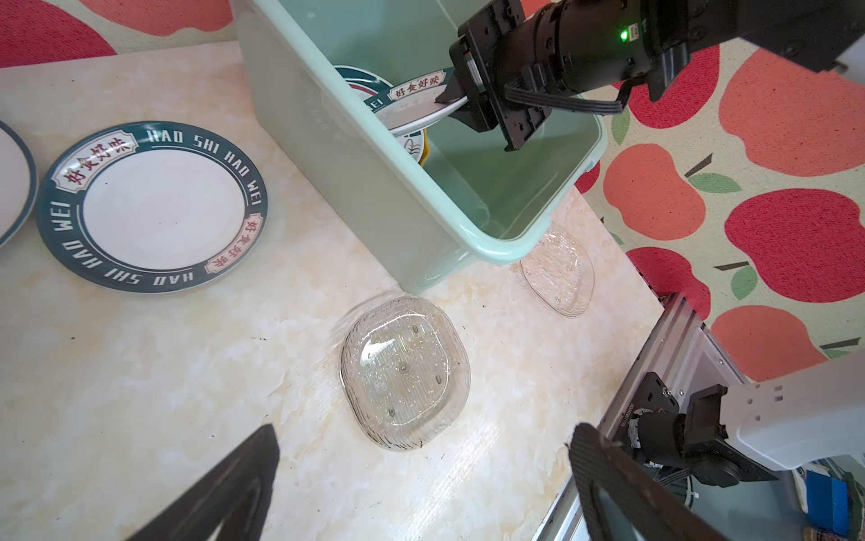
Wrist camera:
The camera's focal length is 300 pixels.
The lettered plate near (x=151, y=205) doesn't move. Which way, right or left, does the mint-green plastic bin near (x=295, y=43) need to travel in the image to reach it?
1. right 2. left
2.
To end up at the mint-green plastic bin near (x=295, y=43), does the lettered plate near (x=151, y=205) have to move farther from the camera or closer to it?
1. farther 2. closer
2.
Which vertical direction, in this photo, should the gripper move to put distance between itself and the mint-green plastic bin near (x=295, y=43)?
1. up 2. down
2.
